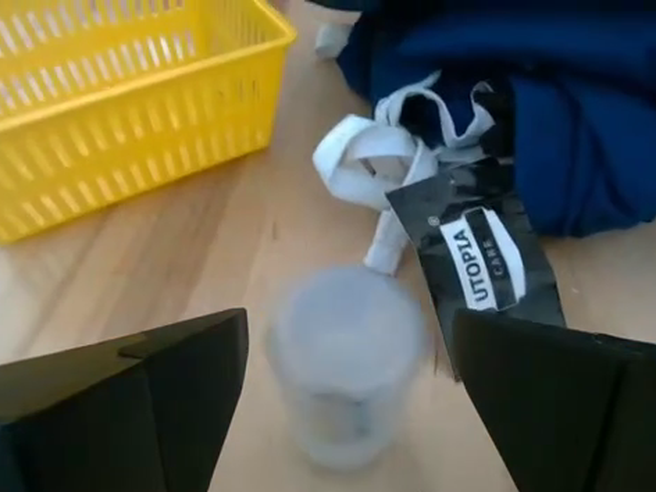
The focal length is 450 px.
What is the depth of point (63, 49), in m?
0.23
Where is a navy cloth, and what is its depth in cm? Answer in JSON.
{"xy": [633, 81], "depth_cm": 14.5}
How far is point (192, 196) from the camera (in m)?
0.20
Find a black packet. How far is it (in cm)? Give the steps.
Location: (459, 210)
Endpoints: (427, 282), (538, 240)
Apparent size = sqrt((538 - 427)^2 + (282 - 240)^2) = 119 px
Real size: about 4.2 cm
Distance = focal length * real size / apparent size = 450 * 4.2 / 119 = 15.9 cm
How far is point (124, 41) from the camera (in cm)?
23.6
